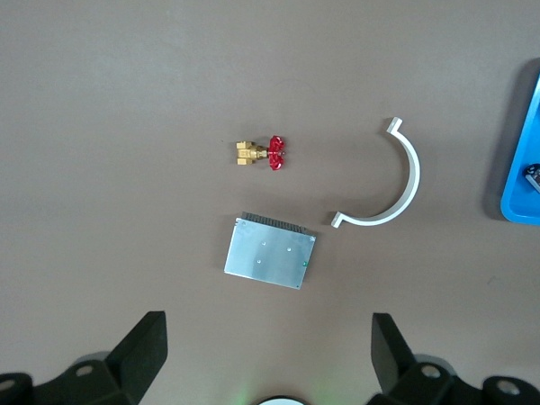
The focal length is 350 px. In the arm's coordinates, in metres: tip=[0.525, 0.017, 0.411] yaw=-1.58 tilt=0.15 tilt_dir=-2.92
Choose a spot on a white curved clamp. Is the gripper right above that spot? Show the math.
White curved clamp: at (402, 202)
Spot straight below the gripper: (275, 179)
Error right in the picture ≈ 0.205 m
Error up in the picture ≈ -0.041 m
Picture right, in the arm's axes = (cos(yaw), sin(yaw)) = (cos(-1.58), sin(-1.58)) = (-0.009, -1.000)
Picture up, in the arm's axes = (-sin(yaw), cos(yaw)) = (1.000, -0.009)
Move = error right × picture right + error up × picture up = 0.205 × (-0.009, -1.000) + (-0.041) × (1.000, -0.009) = (-0.043, -0.205) m
Target = tip + move = (0.525, 0.017) + (-0.043, -0.205) = (0.482, -0.188) m
Distance to move = √((-0.043)² + (-0.205)²) = 0.209 m
Lined up (within 0.02 m)? 0.209 ≥ 0.02, so no
